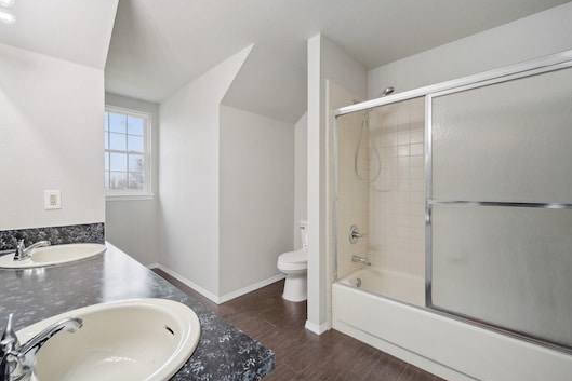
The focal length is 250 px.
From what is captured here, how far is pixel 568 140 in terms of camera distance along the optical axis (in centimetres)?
140

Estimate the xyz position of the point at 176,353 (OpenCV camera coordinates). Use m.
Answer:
(-0.26, 0.38, 0.57)

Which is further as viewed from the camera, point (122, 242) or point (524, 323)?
point (122, 242)

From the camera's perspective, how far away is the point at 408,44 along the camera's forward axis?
2.25 meters

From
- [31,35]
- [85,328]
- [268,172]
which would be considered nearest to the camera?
[85,328]

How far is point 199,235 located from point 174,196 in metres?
0.76

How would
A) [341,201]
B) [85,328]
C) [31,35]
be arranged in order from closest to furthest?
[85,328], [31,35], [341,201]

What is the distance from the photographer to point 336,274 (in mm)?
2158

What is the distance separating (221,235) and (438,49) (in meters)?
2.72

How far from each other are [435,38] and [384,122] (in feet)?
2.58

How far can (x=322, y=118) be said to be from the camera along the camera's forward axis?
209cm

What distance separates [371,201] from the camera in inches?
106

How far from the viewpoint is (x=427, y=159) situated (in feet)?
5.83

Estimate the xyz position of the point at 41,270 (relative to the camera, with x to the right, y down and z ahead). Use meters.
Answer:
(-1.15, 0.37, 1.10)

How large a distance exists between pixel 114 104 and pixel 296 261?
10.2 ft

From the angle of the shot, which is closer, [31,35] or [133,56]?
[31,35]

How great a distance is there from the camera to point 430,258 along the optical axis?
69.9 inches

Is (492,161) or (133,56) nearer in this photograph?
(492,161)

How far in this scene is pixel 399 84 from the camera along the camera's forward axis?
99.2 inches

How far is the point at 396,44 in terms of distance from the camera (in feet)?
7.37

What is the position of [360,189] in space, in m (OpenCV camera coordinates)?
(0.76, -0.01, 2.56)

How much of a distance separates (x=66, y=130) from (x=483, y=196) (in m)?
2.72

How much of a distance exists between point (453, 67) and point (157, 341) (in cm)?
286
